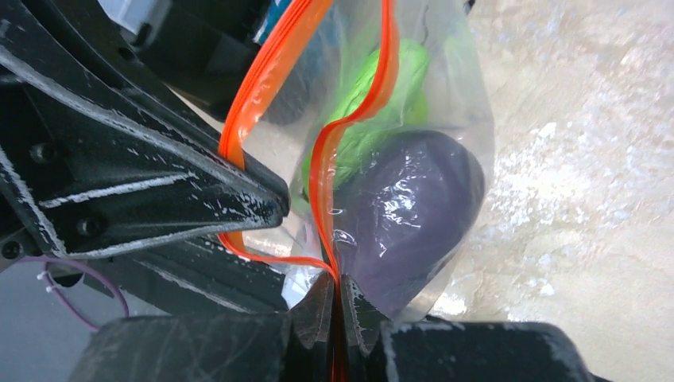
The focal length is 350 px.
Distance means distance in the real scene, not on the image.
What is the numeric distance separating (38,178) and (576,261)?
380 millimetres

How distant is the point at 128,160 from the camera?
0.12 meters

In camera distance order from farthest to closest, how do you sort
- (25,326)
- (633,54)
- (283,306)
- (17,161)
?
(25,326) → (283,306) → (633,54) → (17,161)

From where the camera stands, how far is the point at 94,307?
503mm

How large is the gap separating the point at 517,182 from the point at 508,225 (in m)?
0.04

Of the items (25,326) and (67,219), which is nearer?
(67,219)

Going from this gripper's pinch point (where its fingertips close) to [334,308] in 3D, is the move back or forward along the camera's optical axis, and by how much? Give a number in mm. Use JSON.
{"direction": "back", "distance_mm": 44}

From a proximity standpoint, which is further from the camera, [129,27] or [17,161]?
[129,27]

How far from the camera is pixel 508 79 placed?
33.5 centimetres

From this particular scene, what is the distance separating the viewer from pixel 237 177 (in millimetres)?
118

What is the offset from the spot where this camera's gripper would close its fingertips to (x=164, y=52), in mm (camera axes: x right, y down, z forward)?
(-113, -128, 75)

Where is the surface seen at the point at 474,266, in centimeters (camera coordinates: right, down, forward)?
(13.1, 7.0, 34.3)

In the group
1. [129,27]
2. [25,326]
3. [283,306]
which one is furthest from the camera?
[25,326]

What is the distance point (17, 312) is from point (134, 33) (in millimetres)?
603

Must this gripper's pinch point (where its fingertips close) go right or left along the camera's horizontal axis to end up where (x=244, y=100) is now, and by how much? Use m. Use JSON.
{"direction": "left", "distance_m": 0.030}

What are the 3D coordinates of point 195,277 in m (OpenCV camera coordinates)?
(-0.191, 0.106, 0.446)

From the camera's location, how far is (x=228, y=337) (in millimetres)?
32

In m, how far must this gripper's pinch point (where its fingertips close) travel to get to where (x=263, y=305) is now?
0.30

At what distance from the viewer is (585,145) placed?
31.3 centimetres

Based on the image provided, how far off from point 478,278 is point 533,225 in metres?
0.07

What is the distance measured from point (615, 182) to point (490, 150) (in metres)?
0.11

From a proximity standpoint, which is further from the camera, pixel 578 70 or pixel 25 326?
pixel 25 326

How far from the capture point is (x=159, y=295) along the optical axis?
463mm

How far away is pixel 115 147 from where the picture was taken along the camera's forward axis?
116mm

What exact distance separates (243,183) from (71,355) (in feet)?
1.96

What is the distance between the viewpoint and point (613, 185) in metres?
0.30

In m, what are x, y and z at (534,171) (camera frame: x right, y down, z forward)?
(0.182, -0.023, 0.326)
